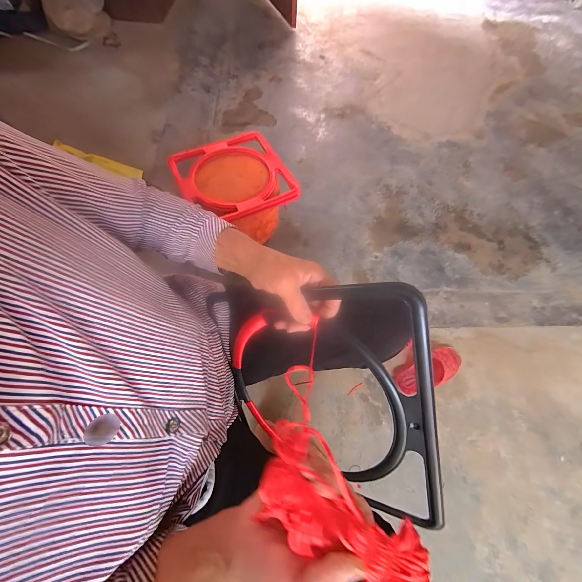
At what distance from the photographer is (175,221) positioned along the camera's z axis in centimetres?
33.1

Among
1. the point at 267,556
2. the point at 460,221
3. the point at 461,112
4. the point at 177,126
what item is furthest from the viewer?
the point at 461,112

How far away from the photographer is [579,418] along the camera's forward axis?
727 millimetres

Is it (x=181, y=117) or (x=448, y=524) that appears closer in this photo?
(x=448, y=524)

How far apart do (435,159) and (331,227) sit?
0.673 m

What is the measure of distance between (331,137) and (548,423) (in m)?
1.443

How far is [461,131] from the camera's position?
132.9cm

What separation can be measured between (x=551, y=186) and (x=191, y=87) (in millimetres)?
1905

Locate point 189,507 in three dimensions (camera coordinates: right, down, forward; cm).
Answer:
(-12.8, 27.2, 31.0)

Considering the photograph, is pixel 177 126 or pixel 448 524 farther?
pixel 177 126

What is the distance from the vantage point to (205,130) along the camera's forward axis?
1267 millimetres

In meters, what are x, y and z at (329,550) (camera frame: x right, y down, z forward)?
(0.031, 0.203, 0.194)

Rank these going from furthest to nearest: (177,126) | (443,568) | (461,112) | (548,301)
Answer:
(461,112) > (177,126) > (548,301) > (443,568)

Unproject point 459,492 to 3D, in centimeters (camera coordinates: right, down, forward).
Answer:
(44.2, 53.1, 64.8)

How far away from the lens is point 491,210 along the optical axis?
1.102 meters

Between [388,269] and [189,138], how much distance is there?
3.769 feet

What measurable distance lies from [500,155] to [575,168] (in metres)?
0.359

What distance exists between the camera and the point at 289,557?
0.661ft

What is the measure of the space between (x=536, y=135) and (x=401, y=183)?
2.745 feet

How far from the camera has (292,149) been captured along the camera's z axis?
124.0 centimetres

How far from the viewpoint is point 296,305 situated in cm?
28.4

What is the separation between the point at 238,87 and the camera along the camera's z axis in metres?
1.473

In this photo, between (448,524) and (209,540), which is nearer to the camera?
(209,540)
